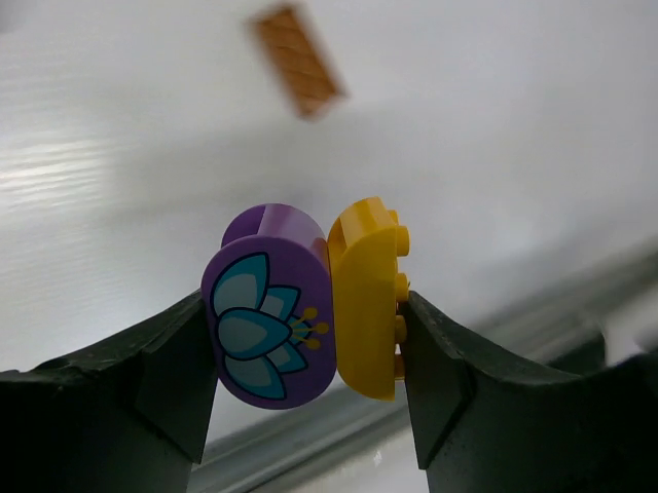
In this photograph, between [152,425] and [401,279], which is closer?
[152,425]

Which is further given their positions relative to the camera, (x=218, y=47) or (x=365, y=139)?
(x=365, y=139)

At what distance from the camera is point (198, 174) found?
244 millimetres

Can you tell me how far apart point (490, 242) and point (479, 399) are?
1.041ft

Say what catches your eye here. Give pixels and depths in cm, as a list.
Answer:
- purple brick (269,334): 12.2 cm
- yellow brick (365,308): 12.1 cm
- brown plate (298,60): 25.2 cm

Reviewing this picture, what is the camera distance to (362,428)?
1.123 feet

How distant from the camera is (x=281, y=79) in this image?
0.26m

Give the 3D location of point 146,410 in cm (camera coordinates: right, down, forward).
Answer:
(-3.7, 3.3, 8.2)

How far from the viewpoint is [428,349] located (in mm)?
102

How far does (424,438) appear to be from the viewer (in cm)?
10.6

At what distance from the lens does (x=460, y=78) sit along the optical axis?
318mm

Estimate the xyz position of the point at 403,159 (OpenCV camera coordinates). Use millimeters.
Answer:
(56, -69, 306)

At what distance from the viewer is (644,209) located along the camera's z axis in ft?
1.50

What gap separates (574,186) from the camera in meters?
0.40

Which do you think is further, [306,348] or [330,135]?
[330,135]

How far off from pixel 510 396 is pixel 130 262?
22.9 cm

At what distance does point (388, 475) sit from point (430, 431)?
28.9cm

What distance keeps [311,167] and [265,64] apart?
0.231 ft
